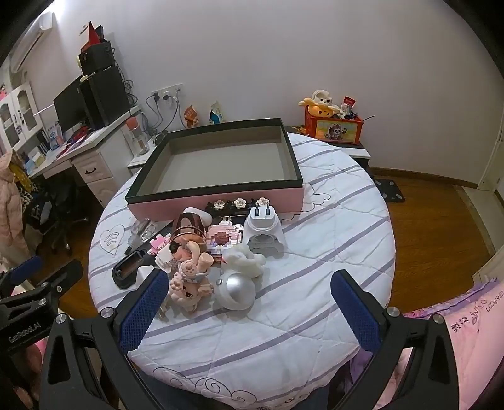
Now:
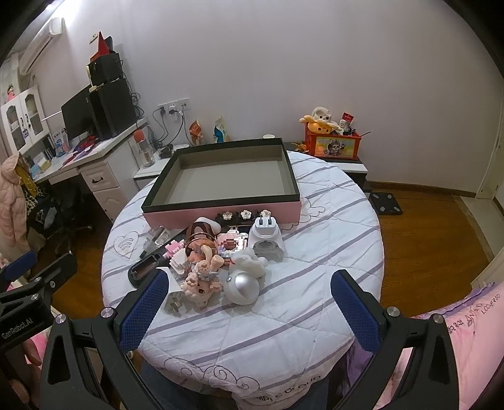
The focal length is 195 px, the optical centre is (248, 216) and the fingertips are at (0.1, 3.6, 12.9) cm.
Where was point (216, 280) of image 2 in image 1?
[205, 282]
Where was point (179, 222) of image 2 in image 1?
[167, 213]
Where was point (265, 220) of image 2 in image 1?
[262, 210]
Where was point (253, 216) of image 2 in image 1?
[248, 205]
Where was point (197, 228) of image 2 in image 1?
[184, 220]
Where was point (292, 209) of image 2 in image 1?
[294, 196]
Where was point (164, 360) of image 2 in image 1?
[153, 369]
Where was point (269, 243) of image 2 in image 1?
[267, 236]
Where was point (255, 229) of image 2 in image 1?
[251, 220]
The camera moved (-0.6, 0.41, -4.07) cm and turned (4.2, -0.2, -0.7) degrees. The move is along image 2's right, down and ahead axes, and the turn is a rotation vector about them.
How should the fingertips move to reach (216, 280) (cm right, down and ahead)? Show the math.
Match in image 1: (205, 282)
Lens distortion: small
With the camera's turn undone = (205, 282) rotated by (-4.2, 0.2, 0.7) degrees = (204, 298)
Disparity in y = 298 − 280 = 18 px
Pixels from centre = 298 − 216 = 82 px
Depth = (focal length × move down − pixels from centre × move ahead) ÷ disparity = (195 × 0.41 − 82 × (-4.07)) ÷ 18 = (79.95 − (-333.74)) ÷ 18 = 413.69 ÷ 18 = 23.0 cm
Right of the camera ≈ -3.9 cm
Down from the camera ≈ 8.0 cm
Offset = (right, down, depth) − fingertips = (-3.9, 8.0, 23.0) − (0.1, 3.6, 12.9) = (-4.0, 4.4, 10.1) cm
Between the fingers? no
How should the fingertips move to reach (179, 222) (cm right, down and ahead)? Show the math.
Match in image 1: (167, 213)
Lens distortion: too large to triangulate
Depth by eye ≈ 33.4 cm
Right of the camera ≈ -12.4 cm
Down from the camera ≈ 1.1 cm
Offset = (right, down, depth) − fingertips = (-12.4, 1.1, 33.4) − (0.1, 3.6, 12.9) = (-12.5, -2.5, 20.5) cm
Between the fingers? no
